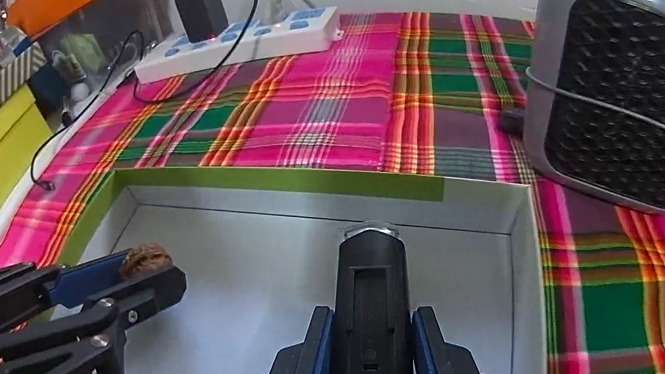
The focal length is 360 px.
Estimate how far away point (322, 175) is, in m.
0.16
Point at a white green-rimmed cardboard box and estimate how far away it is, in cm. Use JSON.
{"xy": [280, 182], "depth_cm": 16.7}
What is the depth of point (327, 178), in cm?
16.0
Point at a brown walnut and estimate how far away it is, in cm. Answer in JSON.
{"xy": [145, 258], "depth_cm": 14.6}
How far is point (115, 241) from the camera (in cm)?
18.9
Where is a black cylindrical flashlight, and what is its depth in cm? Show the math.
Position in the image: (370, 315)
Edges: (334, 316), (409, 316)
Apparent span = 409 - 334 = 75 px
Physical span: about 2.4 cm
Distance = focal length * physical span / apparent span = 360 * 2.4 / 75 = 11.5 cm
